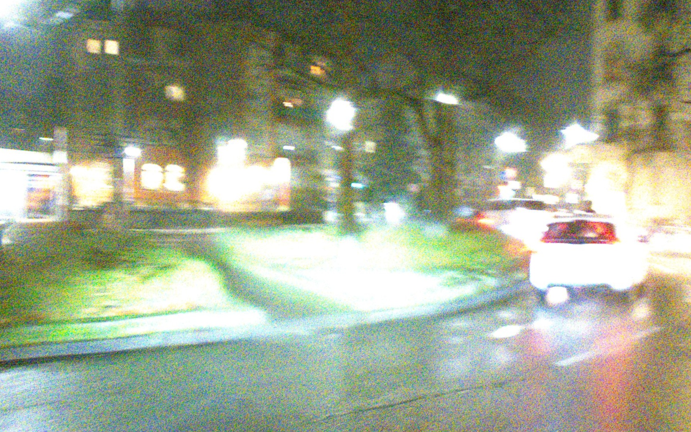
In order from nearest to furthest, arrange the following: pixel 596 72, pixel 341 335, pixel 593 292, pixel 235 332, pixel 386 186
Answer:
pixel 235 332, pixel 341 335, pixel 593 292, pixel 596 72, pixel 386 186

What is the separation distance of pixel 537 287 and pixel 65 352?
25.5 ft

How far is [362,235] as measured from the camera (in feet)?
52.0

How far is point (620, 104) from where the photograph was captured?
123 ft

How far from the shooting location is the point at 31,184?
22.6 metres

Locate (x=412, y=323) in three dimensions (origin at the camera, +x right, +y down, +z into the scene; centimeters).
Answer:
(93, 142, 893)

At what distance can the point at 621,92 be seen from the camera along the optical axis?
37391mm

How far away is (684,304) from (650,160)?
27.3 meters

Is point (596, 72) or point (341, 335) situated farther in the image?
point (596, 72)

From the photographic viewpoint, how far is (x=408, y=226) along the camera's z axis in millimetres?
21067

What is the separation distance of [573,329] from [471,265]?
11.2ft

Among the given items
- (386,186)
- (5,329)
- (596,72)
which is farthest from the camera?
(386,186)

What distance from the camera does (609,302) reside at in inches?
418

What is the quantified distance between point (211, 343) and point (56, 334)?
1.64m

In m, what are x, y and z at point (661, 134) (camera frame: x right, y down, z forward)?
(16.64, -4.08, 33.59)

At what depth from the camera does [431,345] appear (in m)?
7.21

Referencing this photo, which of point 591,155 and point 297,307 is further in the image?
point 591,155

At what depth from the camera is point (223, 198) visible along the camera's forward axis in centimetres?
5949

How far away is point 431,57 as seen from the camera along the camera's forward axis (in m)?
16.2

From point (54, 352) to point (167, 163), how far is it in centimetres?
5571

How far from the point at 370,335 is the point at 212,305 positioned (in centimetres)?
199

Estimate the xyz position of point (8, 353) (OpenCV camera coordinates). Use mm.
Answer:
(-3260, 1264, 6196)

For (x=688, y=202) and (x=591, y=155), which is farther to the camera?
(x=591, y=155)
